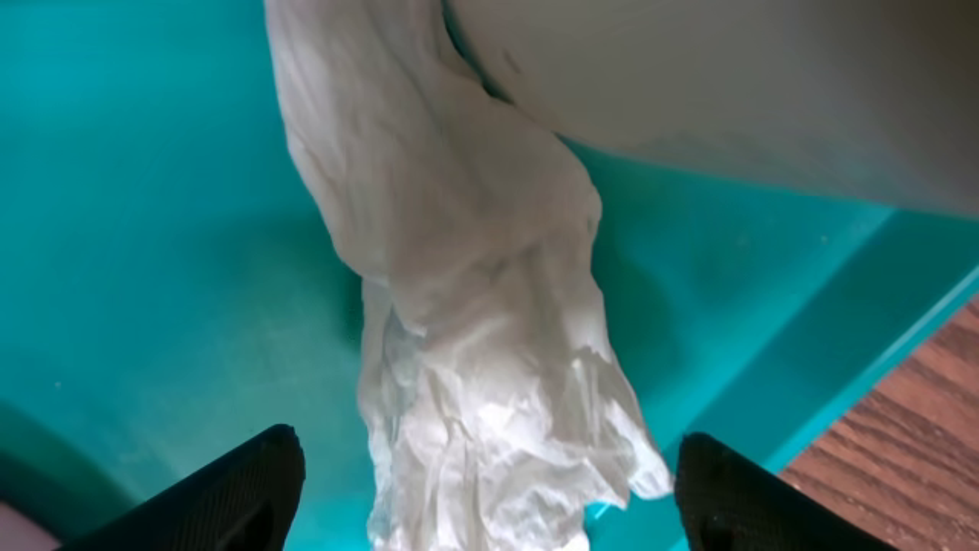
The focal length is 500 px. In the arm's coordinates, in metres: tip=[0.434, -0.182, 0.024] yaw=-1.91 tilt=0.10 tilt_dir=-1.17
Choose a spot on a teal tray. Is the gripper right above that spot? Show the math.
Teal tray: pixel (181, 297)
Spot straight below the gripper: (486, 452)
Offset right in the picture ≈ -0.065 m
Offset up in the picture ≈ 0.022 m
Picture right, in the arm's axes = (cos(yaw), sin(yaw)) = (cos(-1.91), sin(-1.91)) = (-0.333, -0.943)
Picture up, in the arm's axes = (-sin(yaw), cos(yaw)) = (0.943, -0.333)
Move = offset right * picture right + offset up * picture up = -0.065 * (-0.333, -0.943) + 0.022 * (0.943, -0.333) = (0.042, 0.054) m
Goal = tip + move = (0.434, -0.182) + (0.042, 0.054) = (0.476, -0.128) m
Length of the move = sqrt(0.042^2 + 0.054^2) = 0.068 m
Lined up (within 0.02 m)? 0.068 >= 0.02, so no
